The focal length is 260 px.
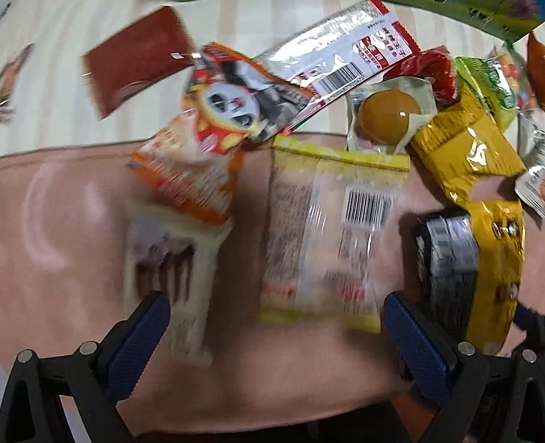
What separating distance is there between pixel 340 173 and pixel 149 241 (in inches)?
5.34

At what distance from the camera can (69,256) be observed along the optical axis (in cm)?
21.3

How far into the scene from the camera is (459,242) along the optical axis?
0.15 m

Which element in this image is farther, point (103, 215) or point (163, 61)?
point (103, 215)

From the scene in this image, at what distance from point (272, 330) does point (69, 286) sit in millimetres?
221

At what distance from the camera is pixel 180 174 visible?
16.2cm

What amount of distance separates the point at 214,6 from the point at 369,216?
19.2 centimetres

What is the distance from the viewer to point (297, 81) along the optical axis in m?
0.15

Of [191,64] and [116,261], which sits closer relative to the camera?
[191,64]

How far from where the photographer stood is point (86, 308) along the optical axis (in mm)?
219

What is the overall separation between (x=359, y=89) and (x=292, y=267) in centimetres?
12.8

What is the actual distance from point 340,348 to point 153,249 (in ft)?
0.57

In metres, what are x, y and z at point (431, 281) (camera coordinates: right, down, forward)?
(0.110, 0.042, 0.155)

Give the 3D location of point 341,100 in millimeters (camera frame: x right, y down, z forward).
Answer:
(46, -79, 156)

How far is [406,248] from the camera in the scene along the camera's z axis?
0.568 ft

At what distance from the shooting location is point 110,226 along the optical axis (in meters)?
0.21

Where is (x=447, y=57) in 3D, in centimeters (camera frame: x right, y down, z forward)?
(13.3, -12.4, 13.6)

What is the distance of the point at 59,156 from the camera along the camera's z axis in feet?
0.65

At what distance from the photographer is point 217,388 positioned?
8.33 inches

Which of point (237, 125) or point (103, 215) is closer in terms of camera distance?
point (237, 125)

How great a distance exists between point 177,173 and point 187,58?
0.271 feet
